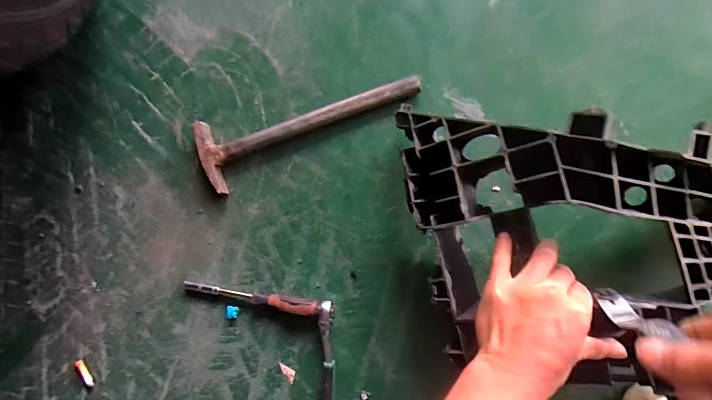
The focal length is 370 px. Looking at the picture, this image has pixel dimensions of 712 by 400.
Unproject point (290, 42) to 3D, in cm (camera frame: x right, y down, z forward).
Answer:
(-8.5, -20.5, 47.8)

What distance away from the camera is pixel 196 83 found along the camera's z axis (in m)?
0.49

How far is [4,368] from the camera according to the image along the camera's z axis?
0.52 meters

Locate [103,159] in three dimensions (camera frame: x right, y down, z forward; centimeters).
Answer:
(-35.2, -5.6, 50.8)

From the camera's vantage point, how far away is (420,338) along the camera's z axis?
46.1cm

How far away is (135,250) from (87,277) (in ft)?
0.28

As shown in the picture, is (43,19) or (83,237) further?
(83,237)

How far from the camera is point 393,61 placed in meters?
0.47

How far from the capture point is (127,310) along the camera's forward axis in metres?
0.51

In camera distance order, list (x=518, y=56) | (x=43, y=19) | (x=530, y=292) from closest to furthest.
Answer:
(x=530, y=292) → (x=43, y=19) → (x=518, y=56)

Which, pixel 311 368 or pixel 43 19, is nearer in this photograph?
pixel 43 19

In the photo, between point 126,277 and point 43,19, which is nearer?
point 43,19

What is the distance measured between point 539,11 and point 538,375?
41.0cm

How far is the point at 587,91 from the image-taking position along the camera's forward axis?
44.1 cm

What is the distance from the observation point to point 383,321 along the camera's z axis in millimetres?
470

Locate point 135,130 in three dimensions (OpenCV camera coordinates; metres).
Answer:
(-0.307, -0.096, 0.509)

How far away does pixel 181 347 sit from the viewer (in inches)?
19.72

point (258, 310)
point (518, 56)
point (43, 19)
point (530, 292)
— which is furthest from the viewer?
point (258, 310)

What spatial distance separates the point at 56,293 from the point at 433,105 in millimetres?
582

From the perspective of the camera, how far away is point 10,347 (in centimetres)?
52.3

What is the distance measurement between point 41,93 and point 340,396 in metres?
0.59

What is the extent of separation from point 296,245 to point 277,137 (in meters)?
0.14

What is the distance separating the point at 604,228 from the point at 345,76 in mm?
370
